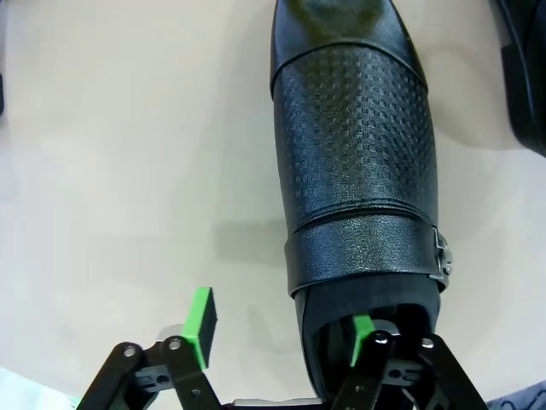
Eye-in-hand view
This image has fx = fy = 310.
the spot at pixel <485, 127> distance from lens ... 0.16 m
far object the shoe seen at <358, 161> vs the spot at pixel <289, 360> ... The spot at pixel <289, 360>
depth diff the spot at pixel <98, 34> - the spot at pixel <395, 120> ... 0.04 m
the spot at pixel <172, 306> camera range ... 0.23 m
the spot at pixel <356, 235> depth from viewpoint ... 0.11 m
